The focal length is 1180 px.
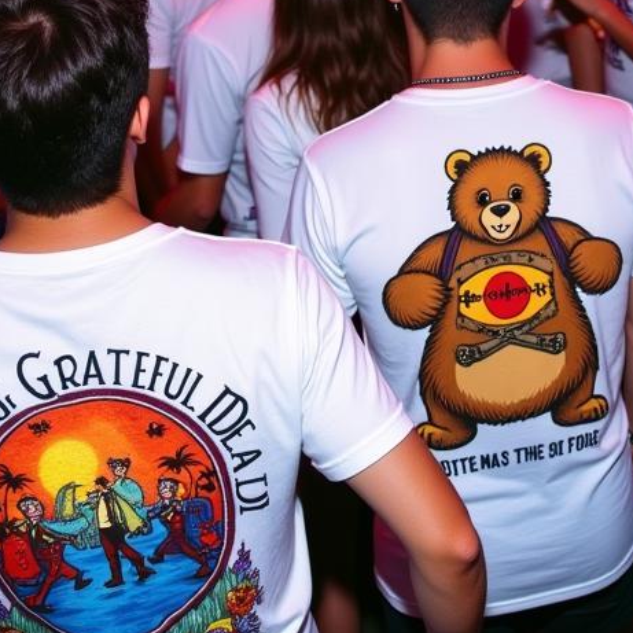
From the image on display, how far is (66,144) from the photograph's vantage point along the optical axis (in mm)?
1378

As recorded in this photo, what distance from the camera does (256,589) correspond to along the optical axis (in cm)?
156

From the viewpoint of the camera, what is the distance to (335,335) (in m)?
1.45

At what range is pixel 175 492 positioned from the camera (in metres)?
1.45

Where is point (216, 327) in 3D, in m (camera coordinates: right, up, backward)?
(-0.11, -0.01, -1.40)

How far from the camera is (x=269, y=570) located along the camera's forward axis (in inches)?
61.7

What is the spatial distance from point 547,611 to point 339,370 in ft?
3.09

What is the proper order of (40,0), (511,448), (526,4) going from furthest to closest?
(526,4) → (511,448) → (40,0)

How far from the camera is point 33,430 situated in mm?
1419

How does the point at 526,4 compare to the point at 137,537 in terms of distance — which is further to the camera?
the point at 526,4

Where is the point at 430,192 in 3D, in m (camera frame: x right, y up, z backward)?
(0.18, 0.19, -1.84)

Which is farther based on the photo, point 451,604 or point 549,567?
point 549,567

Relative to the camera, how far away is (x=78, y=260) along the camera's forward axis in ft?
4.58

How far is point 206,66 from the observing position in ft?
9.36

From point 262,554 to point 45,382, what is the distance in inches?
14.1

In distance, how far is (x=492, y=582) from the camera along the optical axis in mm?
2055

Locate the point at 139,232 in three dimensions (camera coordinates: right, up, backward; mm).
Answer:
(-207, 100, -1424)

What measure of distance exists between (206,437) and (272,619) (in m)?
0.30

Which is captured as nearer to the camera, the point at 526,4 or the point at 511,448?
the point at 511,448

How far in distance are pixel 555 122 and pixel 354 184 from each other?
34 centimetres

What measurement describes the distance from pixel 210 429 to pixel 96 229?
0.27 m

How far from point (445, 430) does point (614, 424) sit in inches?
12.6

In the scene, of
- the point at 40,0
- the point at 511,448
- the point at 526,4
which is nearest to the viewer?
the point at 40,0
